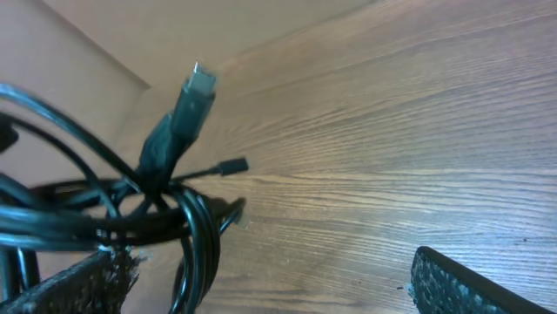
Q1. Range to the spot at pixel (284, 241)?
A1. 0.411 m.

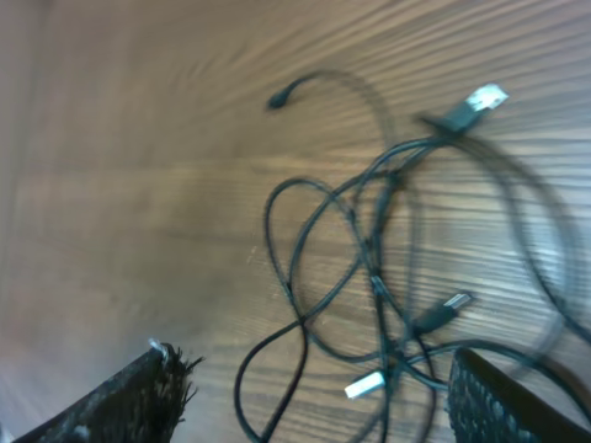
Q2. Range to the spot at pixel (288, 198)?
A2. 0.344 m.

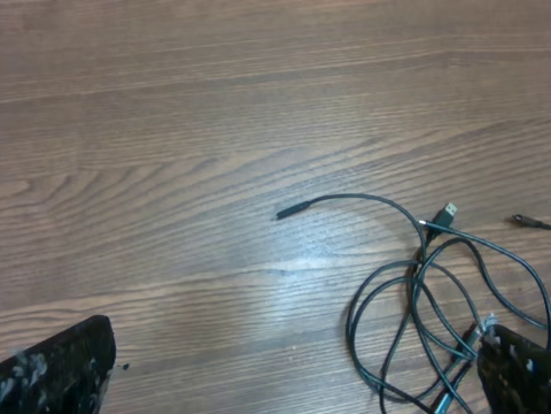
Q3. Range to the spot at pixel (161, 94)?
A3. 0.420 m.

